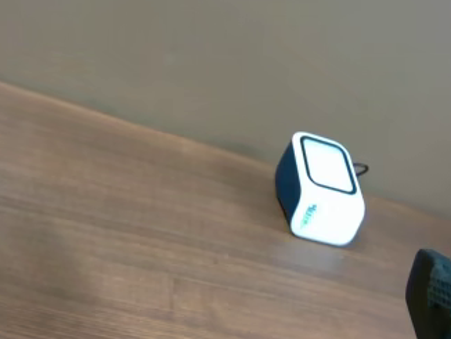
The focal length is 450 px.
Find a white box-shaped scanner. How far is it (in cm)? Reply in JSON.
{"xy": [317, 184], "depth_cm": 54.4}
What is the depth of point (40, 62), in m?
0.64
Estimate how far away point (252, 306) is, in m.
0.42
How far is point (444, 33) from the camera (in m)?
0.63
